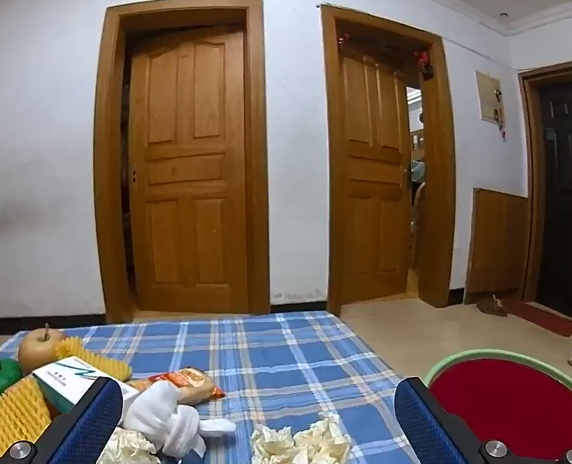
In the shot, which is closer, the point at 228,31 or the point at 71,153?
the point at 71,153

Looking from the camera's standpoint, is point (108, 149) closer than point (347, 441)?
No

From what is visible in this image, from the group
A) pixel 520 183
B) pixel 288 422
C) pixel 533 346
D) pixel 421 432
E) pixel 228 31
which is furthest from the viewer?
pixel 520 183

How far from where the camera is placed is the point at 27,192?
143.6 cm

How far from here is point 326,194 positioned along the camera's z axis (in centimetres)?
184.7

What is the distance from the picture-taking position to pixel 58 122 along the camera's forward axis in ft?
4.752

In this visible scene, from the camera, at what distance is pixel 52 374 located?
7.37 inches

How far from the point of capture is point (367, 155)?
7.189 feet

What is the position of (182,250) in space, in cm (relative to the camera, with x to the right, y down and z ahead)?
(-65.5, 10.6, 198.0)

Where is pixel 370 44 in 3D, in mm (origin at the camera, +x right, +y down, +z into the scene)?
(634, -1414, 2072)

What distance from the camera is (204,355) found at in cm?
36.4

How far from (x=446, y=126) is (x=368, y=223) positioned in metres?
0.920

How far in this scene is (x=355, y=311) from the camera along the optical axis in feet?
6.793

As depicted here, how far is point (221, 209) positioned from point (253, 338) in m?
1.599

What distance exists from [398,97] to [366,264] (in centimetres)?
134.8

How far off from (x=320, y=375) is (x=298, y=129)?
64.14 inches

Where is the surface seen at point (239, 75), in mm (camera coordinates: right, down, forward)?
(-271, -1004, 1871)

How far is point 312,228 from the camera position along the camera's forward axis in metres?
1.847

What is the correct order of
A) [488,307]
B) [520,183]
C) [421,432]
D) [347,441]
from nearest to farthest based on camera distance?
1. [421,432]
2. [347,441]
3. [488,307]
4. [520,183]

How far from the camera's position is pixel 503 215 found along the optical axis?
2.145 metres

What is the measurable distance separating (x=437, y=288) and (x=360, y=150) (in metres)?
1.124

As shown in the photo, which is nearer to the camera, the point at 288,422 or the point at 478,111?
the point at 288,422

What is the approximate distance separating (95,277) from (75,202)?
44.5cm
